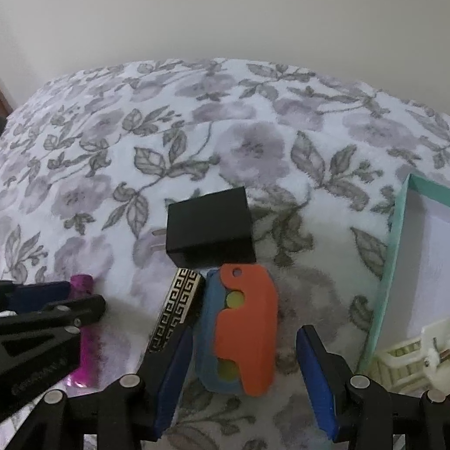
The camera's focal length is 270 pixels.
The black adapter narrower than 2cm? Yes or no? no
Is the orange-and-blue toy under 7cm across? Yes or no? yes
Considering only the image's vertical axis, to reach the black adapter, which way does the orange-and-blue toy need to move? up
